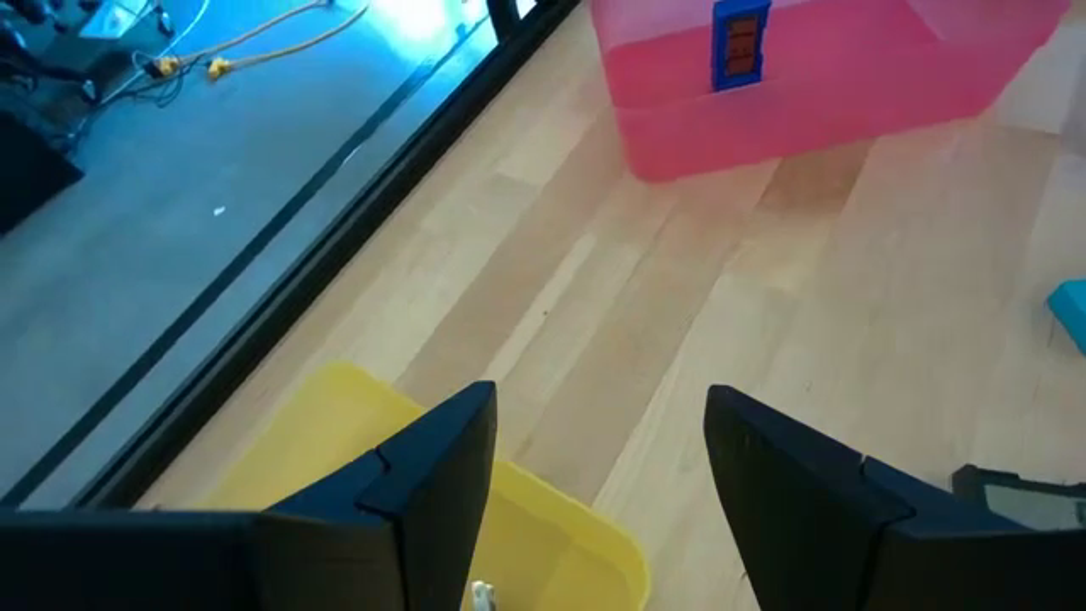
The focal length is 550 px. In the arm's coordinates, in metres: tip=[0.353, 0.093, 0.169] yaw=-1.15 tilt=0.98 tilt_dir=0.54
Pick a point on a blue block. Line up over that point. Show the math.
Blue block: pixel (737, 41)
Spot straight below the gripper: (636, 556)
Gap right in the picture ≈ 0.099 m
Gap up in the picture ≈ 0.323 m
Picture right, in the arm's axes = (cos(yaw), sin(yaw)) = (cos(-1.15), sin(-1.15)) = (0.408, -0.913)
Picture up, in the arm's axes = (-sin(yaw), cos(yaw)) = (0.913, 0.408)
Move = gap right × picture right + gap up × picture up = 0.099 × (0.408, -0.913) + 0.323 × (0.913, 0.408) = (0.335, 0.041) m
Goal = tip + move = (0.353, 0.093) + (0.335, 0.041) = (0.688, 0.134) m
Length of the move = √(0.335² + 0.041²) = 0.337 m
Lined up already (within 0.02 m)? 0.337 ≥ 0.02, so no
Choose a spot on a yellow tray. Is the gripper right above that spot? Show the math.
Yellow tray: pixel (348, 431)
Spot straight below the gripper: (636, 556)
Gap right in the picture ≈ -0.149 m
Gap up in the picture ≈ 0.072 m
Picture right, in the arm's axes = (cos(yaw), sin(yaw)) = (cos(-1.15), sin(-1.15)) = (0.408, -0.913)
Picture up, in the arm's axes = (-sin(yaw), cos(yaw)) = (0.913, 0.408)
Move = gap right × picture right + gap up × picture up = -0.149 × (0.408, -0.913) + 0.072 × (0.913, 0.408) = (0.005, 0.165) m
Goal = tip + move = (0.353, 0.093) + (0.005, 0.165) = (0.358, 0.258) m
Length of the move = √(0.005² + 0.165²) = 0.165 m
Lined up (within 0.02 m)? 0.165 ≥ 0.02, so no
